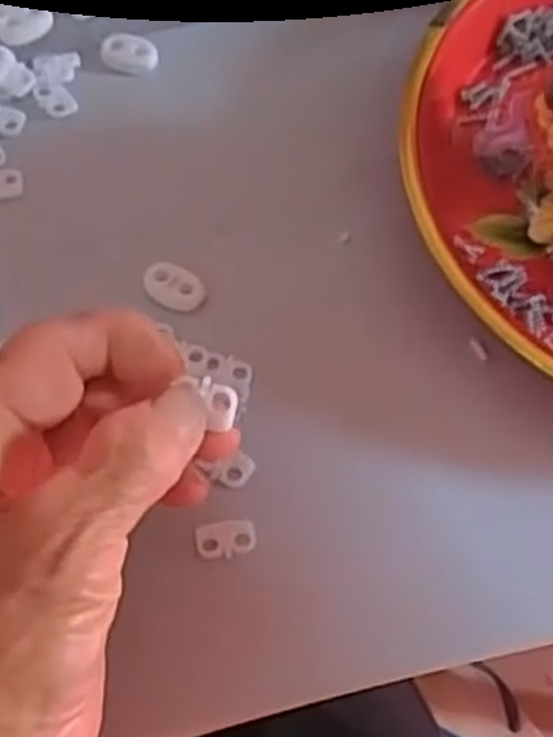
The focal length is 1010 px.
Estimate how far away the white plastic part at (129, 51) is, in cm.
38.7
